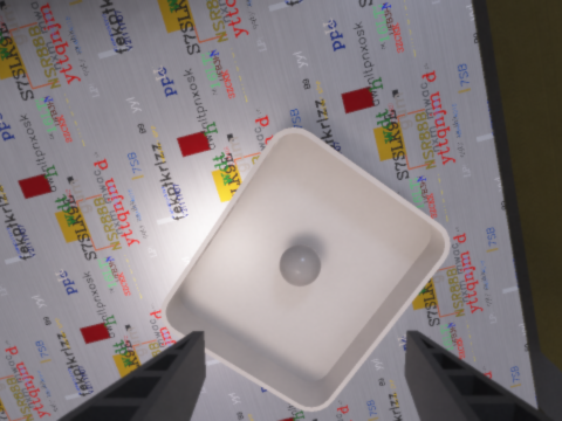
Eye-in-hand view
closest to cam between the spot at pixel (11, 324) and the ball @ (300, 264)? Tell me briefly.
The ball @ (300, 264) is closer.
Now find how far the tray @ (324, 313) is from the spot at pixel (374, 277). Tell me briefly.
approx 6.3 centimetres
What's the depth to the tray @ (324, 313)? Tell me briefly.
It's about 39.3 centimetres away.
